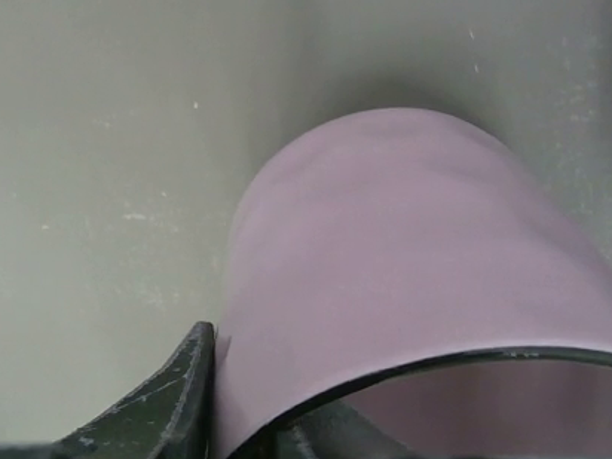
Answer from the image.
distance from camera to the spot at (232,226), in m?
0.184 metres
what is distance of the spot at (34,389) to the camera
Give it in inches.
9.2 inches
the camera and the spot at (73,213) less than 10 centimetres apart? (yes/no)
no
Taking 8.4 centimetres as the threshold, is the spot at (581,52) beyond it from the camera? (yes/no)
yes
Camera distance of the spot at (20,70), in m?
0.181 metres
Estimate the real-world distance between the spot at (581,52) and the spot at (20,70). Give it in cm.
16.3 centimetres
